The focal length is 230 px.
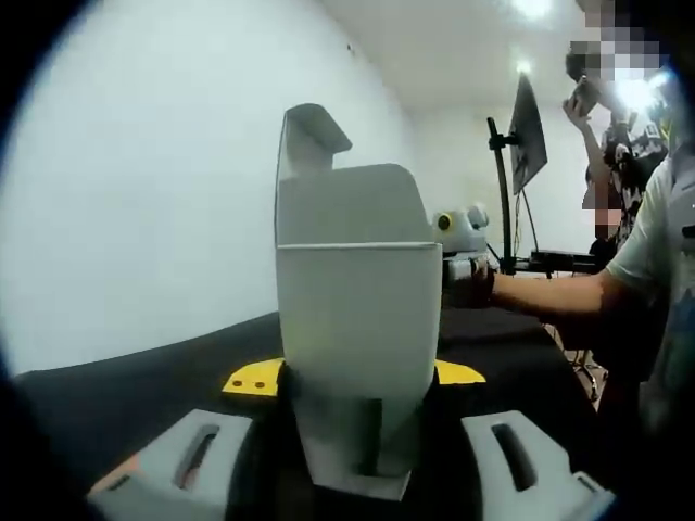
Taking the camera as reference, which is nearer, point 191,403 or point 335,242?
point 335,242

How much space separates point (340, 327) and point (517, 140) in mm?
1020

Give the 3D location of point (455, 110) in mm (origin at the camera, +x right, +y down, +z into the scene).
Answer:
(1153, -1669, 1988)

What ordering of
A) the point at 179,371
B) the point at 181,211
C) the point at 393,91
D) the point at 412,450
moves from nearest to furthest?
the point at 412,450 → the point at 179,371 → the point at 181,211 → the point at 393,91

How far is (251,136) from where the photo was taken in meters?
0.558

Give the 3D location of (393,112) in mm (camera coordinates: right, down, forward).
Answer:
(383, -1353, 1783)

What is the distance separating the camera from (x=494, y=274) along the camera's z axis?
0.308 m

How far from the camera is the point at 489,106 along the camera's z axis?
179.8 centimetres

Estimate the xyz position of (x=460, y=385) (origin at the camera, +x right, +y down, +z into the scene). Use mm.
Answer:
(43, 50, 75)

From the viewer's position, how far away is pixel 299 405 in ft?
0.285

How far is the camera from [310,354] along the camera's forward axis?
86 mm

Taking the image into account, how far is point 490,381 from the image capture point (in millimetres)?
223

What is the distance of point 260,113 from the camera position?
1.885 ft

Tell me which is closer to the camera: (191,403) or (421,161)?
(191,403)

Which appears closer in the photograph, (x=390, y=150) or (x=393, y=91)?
(x=390, y=150)

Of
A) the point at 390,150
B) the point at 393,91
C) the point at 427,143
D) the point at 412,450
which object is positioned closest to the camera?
the point at 412,450

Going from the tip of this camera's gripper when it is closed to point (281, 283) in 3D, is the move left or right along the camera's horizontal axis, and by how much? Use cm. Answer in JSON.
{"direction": "left", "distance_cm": 2.5}

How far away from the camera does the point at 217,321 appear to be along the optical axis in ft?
1.552

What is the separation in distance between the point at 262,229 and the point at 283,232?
1.886 ft

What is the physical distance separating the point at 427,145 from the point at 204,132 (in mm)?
2356

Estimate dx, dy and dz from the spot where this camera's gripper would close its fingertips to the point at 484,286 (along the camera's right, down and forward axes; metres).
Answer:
(0.198, -0.013, 0.174)

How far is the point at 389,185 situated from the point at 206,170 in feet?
1.800

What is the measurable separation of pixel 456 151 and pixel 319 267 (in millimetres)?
2582

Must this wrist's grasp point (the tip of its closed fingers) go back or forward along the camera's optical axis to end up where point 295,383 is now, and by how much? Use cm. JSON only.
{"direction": "back", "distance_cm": 3.6}

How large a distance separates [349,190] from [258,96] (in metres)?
0.751

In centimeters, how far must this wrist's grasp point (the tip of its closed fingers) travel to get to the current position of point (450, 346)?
29.4

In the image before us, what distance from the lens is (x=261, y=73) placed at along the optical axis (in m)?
0.547
